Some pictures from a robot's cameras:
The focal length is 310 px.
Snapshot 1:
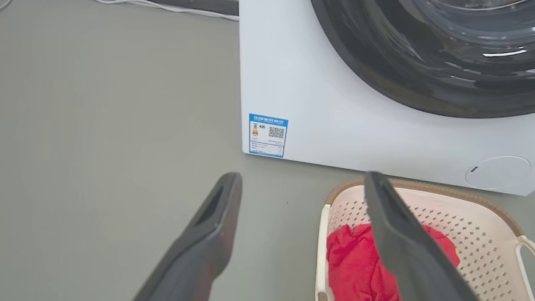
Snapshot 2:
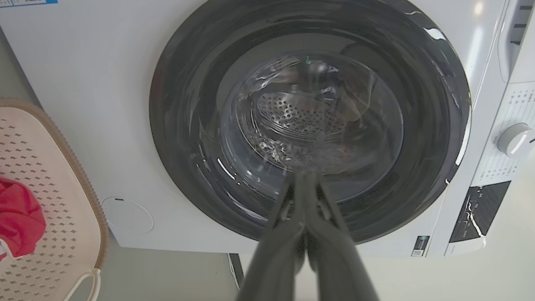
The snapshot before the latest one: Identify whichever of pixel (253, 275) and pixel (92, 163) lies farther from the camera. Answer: Pixel (92, 163).
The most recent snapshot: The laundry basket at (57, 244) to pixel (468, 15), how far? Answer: Approximately 70.4 cm.
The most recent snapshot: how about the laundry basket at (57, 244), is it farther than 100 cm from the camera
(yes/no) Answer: no
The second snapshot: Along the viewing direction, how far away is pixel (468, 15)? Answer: It's roughly 36.5 cm from the lens.
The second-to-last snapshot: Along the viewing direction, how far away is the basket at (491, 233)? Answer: Approximately 44.4 cm.
